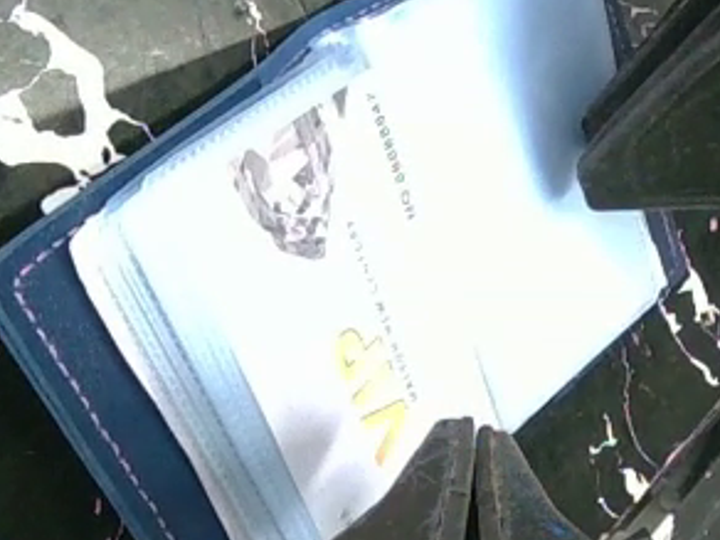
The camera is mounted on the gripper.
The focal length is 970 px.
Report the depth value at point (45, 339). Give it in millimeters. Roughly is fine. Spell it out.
one hundred fifty-four millimetres
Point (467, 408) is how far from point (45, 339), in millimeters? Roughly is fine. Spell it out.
eighty-nine millimetres
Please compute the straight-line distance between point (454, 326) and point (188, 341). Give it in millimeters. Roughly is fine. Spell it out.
fifty-nine millimetres
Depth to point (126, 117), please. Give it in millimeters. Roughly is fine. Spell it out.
one hundred sixty-six millimetres
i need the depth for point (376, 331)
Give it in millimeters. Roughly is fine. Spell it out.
one hundred eighty-seven millimetres
